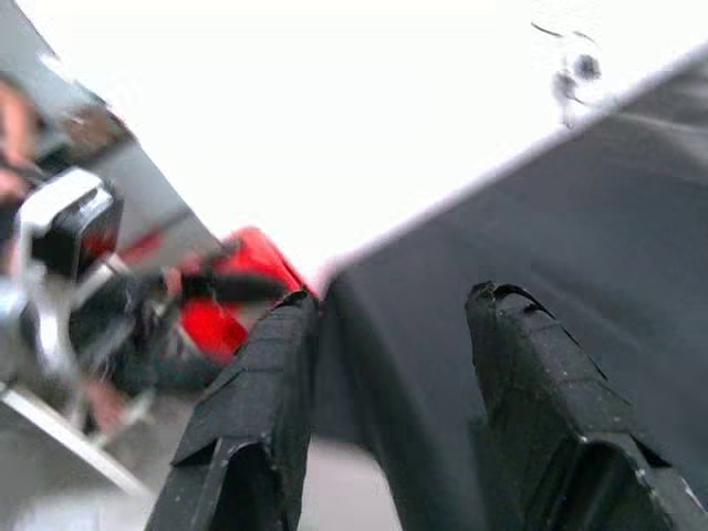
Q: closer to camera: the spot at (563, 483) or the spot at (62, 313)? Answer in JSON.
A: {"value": "spot at (563, 483)"}
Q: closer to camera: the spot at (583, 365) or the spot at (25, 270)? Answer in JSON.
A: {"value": "spot at (583, 365)"}
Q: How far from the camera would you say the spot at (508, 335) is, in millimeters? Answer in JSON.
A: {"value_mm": 78}
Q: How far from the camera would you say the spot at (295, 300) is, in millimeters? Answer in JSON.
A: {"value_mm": 92}
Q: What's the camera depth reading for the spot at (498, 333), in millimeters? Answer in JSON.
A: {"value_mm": 83}
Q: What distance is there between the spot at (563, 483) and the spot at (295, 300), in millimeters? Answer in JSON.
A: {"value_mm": 56}
